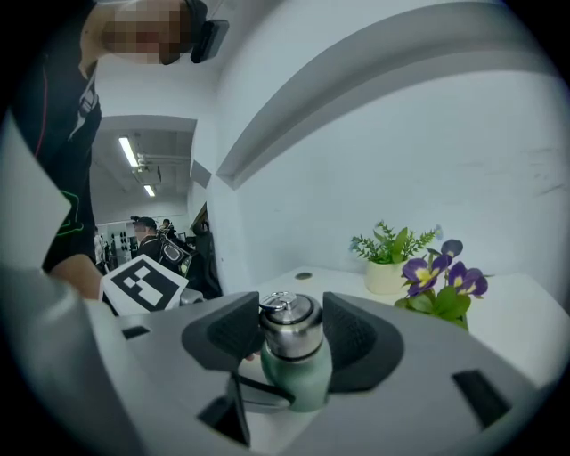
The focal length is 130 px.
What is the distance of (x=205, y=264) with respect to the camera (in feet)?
3.698

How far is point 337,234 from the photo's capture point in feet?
1.546

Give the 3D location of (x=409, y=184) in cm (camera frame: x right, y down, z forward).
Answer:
(32.6, -11.6, 28.8)

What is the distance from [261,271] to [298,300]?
87.7cm

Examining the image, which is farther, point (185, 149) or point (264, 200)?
point (185, 149)

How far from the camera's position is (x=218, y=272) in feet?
3.757

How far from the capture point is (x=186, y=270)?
0.921 metres

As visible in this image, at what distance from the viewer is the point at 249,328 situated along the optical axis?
0.080 m

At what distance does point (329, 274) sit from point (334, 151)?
1.453 feet

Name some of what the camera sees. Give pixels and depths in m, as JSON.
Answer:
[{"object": "lid", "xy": [291, 321], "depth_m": 0.086}]

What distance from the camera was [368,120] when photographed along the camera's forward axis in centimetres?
32.8

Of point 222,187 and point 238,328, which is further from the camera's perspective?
point 222,187

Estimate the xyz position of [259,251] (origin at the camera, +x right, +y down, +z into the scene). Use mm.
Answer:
(-208, 169, 895)

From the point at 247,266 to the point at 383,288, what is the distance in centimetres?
103.0

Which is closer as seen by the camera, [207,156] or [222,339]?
[222,339]

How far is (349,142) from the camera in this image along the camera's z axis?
0.389 m

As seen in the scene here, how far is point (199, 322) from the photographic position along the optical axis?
0.161 feet

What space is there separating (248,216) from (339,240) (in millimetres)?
689
